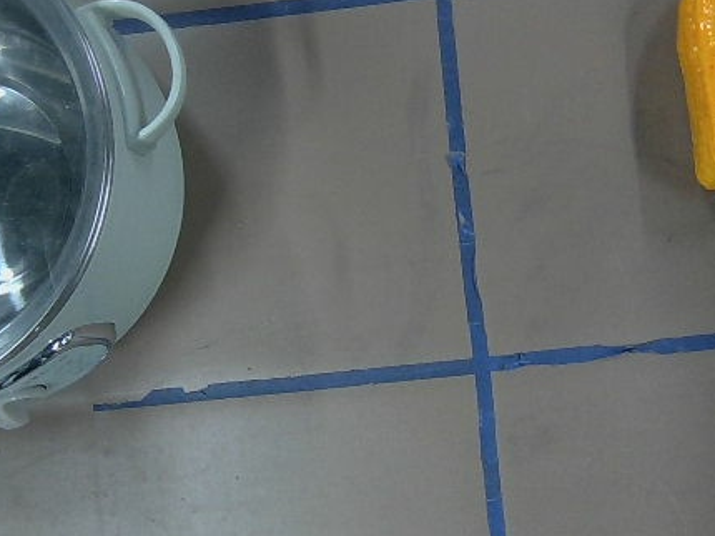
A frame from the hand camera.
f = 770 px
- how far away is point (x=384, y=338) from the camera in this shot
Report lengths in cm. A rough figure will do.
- 48 cm from the camera.
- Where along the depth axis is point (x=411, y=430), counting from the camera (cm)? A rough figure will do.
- Maybe 48 cm.
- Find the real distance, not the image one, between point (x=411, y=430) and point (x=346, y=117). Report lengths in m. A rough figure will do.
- About 0.20 m.
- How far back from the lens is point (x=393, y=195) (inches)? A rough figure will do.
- Around 19 in.
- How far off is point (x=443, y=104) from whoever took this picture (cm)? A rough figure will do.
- Looks like 49 cm.
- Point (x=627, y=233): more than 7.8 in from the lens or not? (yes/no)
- Yes
